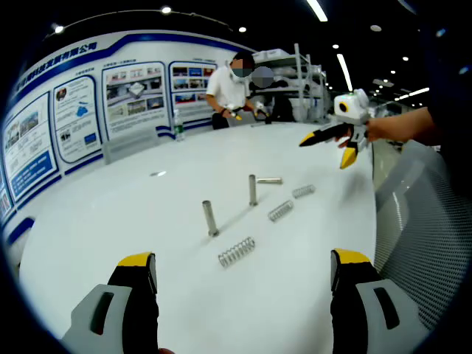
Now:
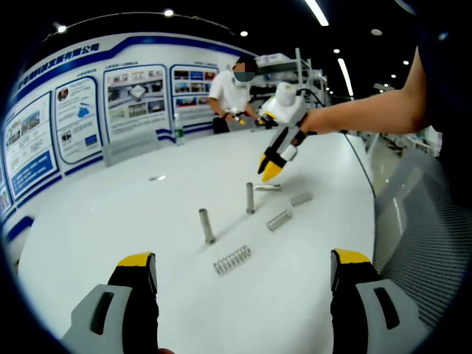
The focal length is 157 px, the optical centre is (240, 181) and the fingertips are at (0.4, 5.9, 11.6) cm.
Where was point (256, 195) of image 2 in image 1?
[258, 187]
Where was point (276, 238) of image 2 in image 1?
[278, 229]
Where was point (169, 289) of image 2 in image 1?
[172, 283]
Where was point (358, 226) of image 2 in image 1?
[360, 219]
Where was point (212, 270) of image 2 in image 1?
[216, 262]
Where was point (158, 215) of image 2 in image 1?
[160, 210]
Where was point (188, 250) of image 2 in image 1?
[191, 243]
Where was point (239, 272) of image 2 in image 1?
[242, 264]
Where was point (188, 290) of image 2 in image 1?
[192, 284]
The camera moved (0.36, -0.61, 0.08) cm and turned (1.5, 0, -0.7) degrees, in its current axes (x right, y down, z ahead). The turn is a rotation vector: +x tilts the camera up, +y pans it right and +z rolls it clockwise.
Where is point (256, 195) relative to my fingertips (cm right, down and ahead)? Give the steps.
In image 1: (258, 187)
Lens distortion: small
Without the rotation = (258, 187) rotated by (-1.5, 0, 0.7) degrees = (258, 191)
Disparity in y = 191 − 195 = -4 px, too small to triangulate
Estimated depth ≈ 34.1 cm
Right of the camera = (x − centre x) × depth / focal length = (256 − 240) × 34.1 / 157 = 3.5 cm
Down from the camera = (y − centre y) × depth / focal length = (195 − 181) × 34.1 / 157 = 3.0 cm
Offset = (right, down, depth) − fingertips = (3.5, 3.0, 34.1) − (0.4, 5.9, 11.6) = (3.1, -2.9, 22.5) cm
If I closed now, would that point be between the fingertips? no
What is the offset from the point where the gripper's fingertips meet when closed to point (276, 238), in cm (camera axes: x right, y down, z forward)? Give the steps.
In image 1: (278, 229)
Lens distortion: small
Without the rotation = (278, 229) rotated by (-1.5, 0, 0.7) degrees = (278, 234)
Disparity in y = 234 − 238 = -4 px, too small to triangulate
Estimated depth ≈ 21.8 cm
Right of the camera ≈ 5.4 cm
Down from the camera ≈ 8.5 cm
Offset = (right, down, depth) − fingertips = (5.4, 8.5, 21.8) − (0.4, 5.9, 11.6) = (5.0, 2.6, 10.2) cm
If I closed now, would that point be between the fingertips? no
